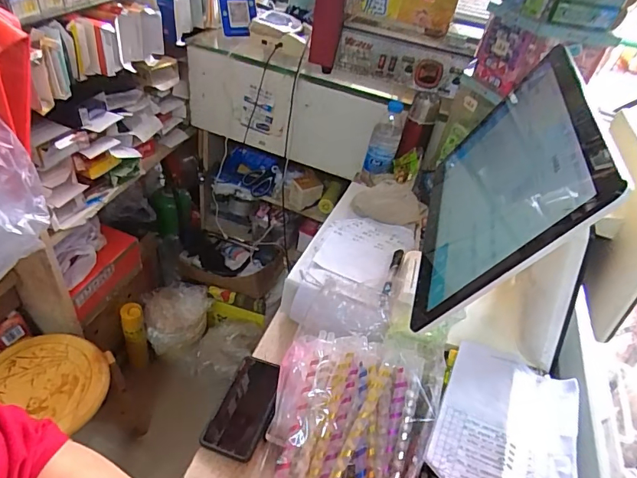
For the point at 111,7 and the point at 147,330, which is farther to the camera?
the point at 147,330

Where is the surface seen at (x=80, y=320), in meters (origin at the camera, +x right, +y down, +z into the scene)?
(-0.620, 0.213, 1.087)

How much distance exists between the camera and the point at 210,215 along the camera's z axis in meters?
1.566

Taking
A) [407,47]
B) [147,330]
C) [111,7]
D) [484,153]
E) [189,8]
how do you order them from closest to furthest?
[484,153] → [111,7] → [407,47] → [189,8] → [147,330]

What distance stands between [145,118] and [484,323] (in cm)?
94.1

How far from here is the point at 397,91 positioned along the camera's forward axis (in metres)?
1.062

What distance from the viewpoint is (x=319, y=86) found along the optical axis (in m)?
1.092

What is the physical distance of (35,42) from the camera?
0.711 m

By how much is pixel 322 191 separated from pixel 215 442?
2.905 feet

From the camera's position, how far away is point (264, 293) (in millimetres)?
1437

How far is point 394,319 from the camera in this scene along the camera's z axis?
2.046 feet

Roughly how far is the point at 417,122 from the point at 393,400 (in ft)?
2.108

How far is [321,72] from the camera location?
1117 millimetres

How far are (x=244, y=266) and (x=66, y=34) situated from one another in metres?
0.815

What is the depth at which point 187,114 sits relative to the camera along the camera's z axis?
129.3cm

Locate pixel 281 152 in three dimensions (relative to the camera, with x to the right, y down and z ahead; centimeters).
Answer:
(-10.8, -24.2, 123.6)

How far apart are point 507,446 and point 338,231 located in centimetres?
42.7

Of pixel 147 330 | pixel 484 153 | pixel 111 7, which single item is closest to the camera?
pixel 484 153

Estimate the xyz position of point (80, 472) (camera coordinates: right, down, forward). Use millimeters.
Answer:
(-168, 165, 292)

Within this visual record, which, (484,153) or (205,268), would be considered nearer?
(484,153)

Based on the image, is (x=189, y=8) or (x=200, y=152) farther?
(x=200, y=152)

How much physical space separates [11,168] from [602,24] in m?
0.897

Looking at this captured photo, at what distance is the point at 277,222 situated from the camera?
145.8cm
